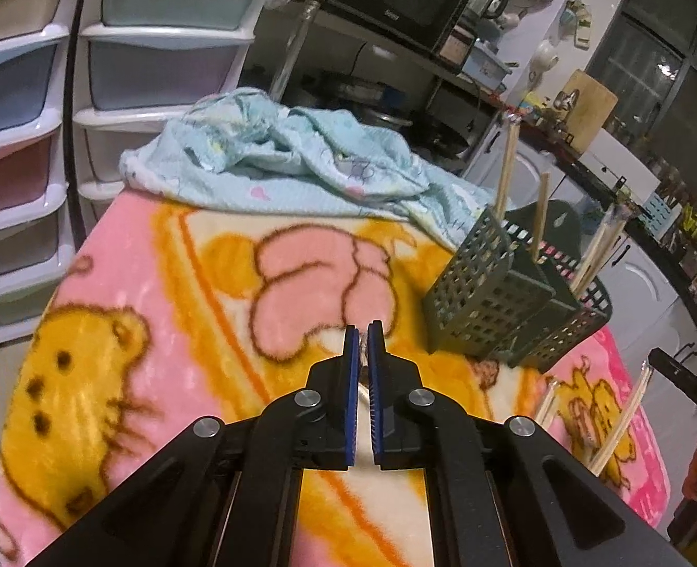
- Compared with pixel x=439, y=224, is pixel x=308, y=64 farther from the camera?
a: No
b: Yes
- b: Yes
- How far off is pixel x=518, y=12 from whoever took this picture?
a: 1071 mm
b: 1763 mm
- a: 1071 mm
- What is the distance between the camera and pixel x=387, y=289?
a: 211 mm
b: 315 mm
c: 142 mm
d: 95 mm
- b: 315 mm
